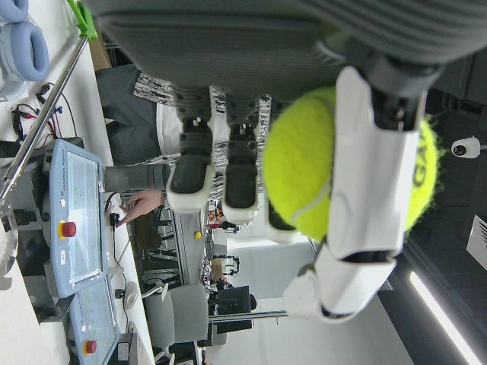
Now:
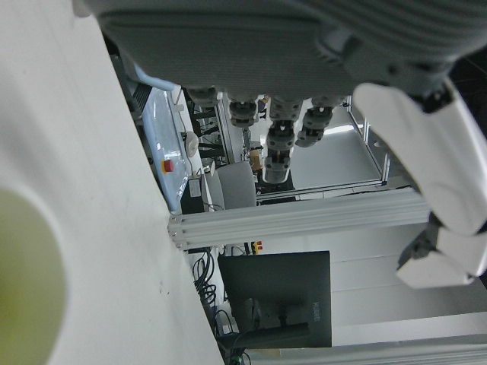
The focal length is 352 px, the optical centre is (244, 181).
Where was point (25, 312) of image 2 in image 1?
out of view
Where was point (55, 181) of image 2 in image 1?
out of view
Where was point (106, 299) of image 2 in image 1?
out of view
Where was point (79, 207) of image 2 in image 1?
out of view
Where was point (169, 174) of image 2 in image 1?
[90, 355]
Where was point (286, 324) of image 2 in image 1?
out of view
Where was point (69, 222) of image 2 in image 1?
out of view
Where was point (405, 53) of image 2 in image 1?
on the gripper
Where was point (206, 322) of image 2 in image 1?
out of view
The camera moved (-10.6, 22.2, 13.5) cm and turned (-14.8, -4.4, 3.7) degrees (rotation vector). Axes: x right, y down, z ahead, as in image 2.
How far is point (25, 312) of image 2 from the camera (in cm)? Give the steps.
In image 1: out of view, so can't triangulate
Depth ~ 18.1 cm
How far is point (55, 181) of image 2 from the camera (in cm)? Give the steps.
In image 1: out of view, so can't triangulate
Depth ~ 33.4 cm
